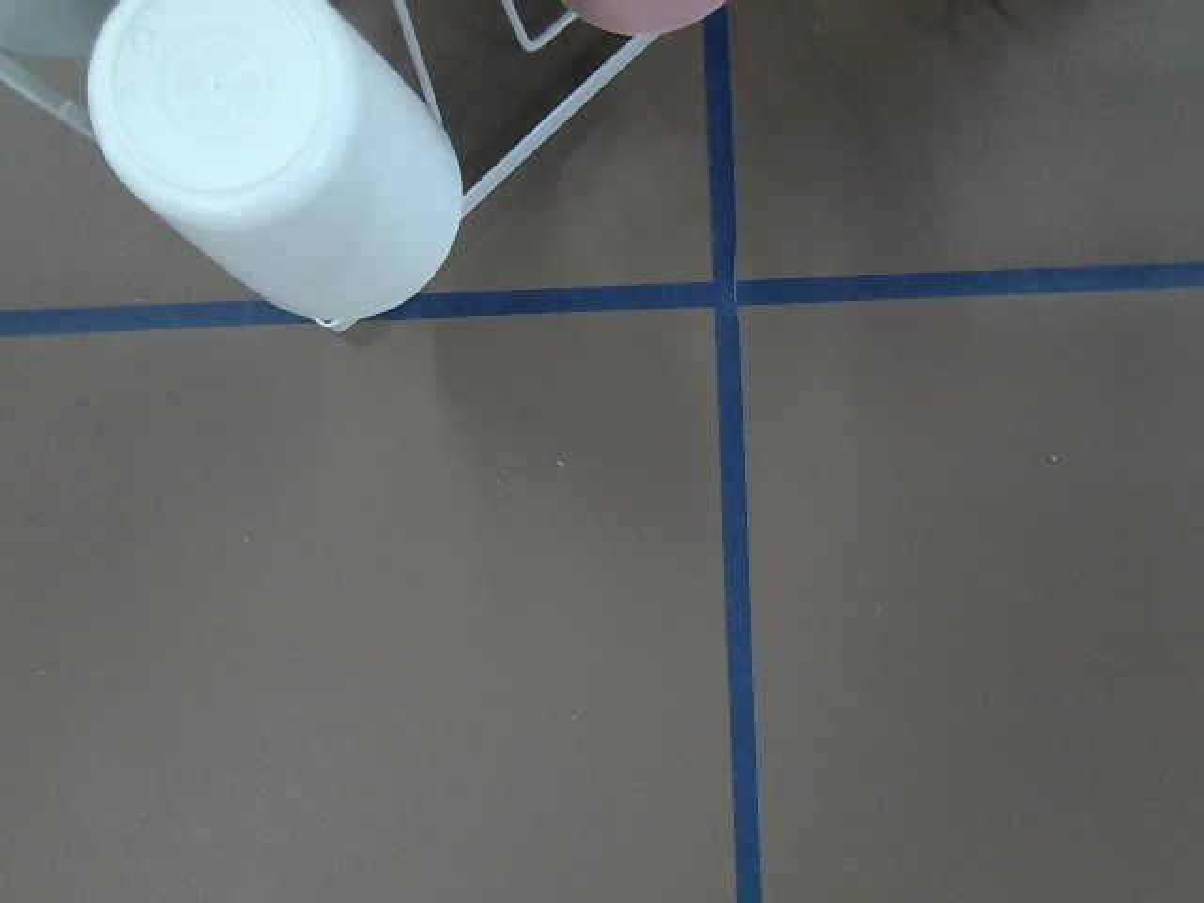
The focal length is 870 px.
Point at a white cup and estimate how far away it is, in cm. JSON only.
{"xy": [256, 123], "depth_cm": 17.8}
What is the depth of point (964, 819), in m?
0.340
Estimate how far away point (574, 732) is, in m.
0.340
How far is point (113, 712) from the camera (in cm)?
34.0
